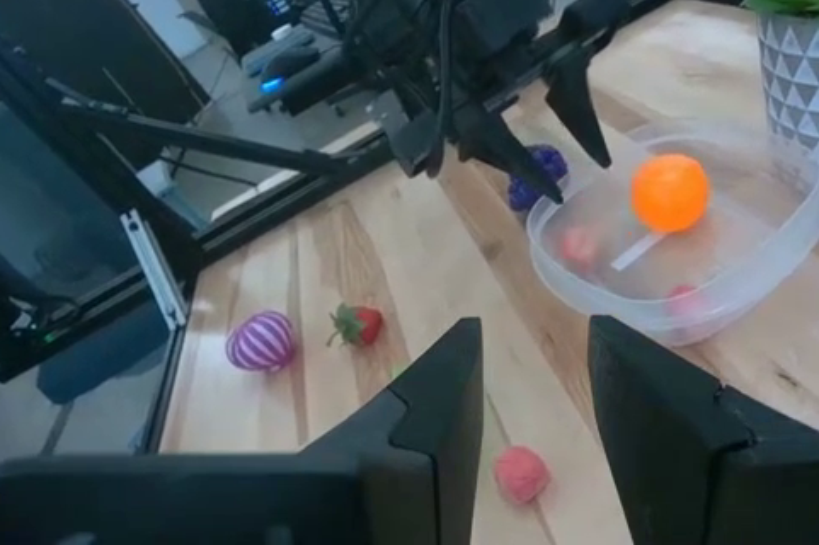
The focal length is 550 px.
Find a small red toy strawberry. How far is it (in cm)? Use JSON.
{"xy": [358, 321], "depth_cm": 44.3}
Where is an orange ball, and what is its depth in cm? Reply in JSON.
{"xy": [670, 179], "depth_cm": 36.9}
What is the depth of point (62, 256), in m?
1.71
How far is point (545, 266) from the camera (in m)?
0.37
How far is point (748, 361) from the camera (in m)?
0.30
